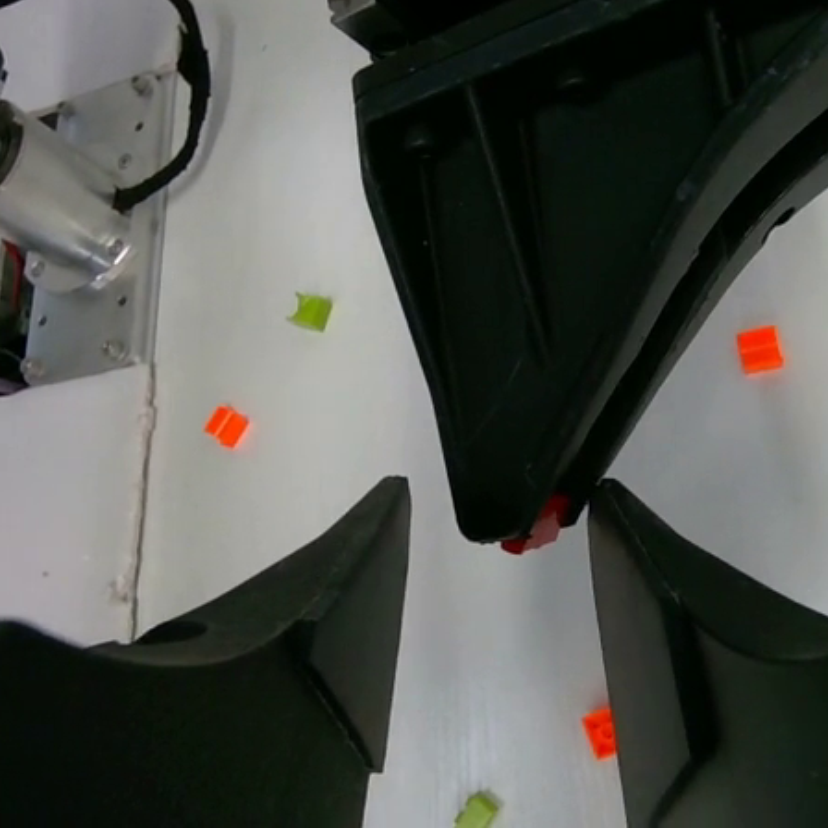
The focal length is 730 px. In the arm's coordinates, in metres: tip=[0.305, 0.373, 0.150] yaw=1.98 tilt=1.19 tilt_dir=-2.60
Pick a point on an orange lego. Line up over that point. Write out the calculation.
Orange lego: at (597, 734)
Going straight down, the gripper lands at: (497, 498)
Gap right in the image ≈ -0.013 m (as if seen from straight overhead; perspective puts the point's pixel right of the landing spot)
Gap up in the image ≈ -0.064 m
Image right, in the arm's axes = (cos(yaw), sin(yaw)) = (cos(1.98), sin(1.98)) = (-0.398, 0.917)
Image up, in the arm's axes = (-sin(yaw), cos(yaw)) = (-0.917, -0.398)
Move = gap right · image right + gap up · image up = -0.013 · (-0.398, 0.917) + (-0.064) · (-0.917, -0.398) = (0.064, 0.014) m
Goal = tip + move = (0.305, 0.373) + (0.064, 0.014) = (0.369, 0.387) m
Distance to move = √(0.064² + 0.014²) = 0.066 m
Lined up before moving (within 0.02 m)? 0.066 ≥ 0.02, so no
